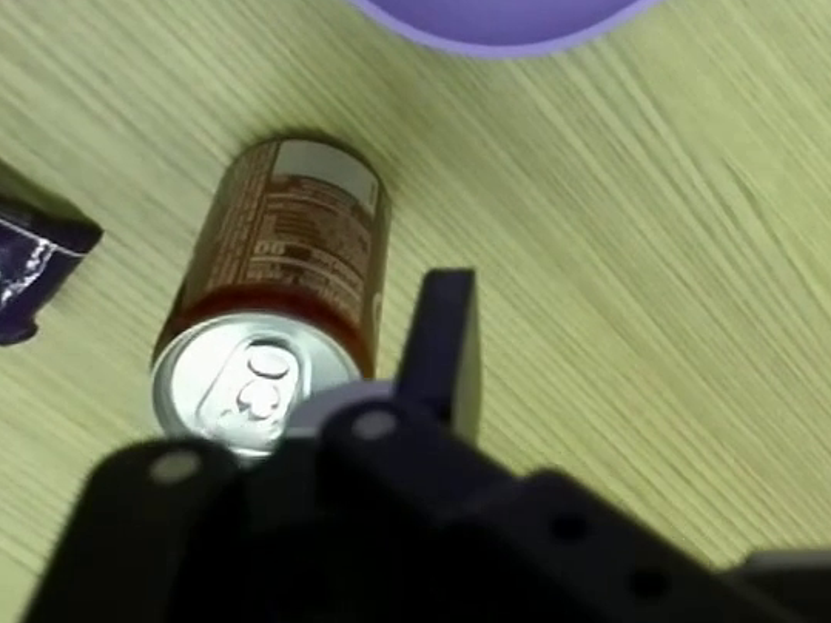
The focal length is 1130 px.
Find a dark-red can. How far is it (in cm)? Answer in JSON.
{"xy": [292, 245], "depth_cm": 30.3}
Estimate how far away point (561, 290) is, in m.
0.406
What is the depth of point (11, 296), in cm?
35.7
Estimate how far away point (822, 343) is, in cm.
43.0
